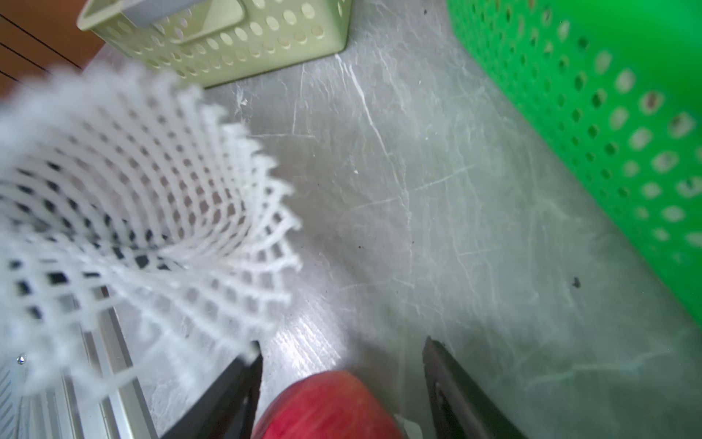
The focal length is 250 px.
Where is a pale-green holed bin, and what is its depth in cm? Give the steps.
Location: (220, 41)
Edge pixels: (108, 43), (346, 43)
Size in pixels = 346 - 108 = 238 px
True size ≈ 20.0 cm
Distance = focal length * true size / size in pixels = 250 * 20.0 / 238 = 21.0 cm
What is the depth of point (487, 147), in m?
0.135
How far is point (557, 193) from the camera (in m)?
0.117
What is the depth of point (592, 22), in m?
0.060
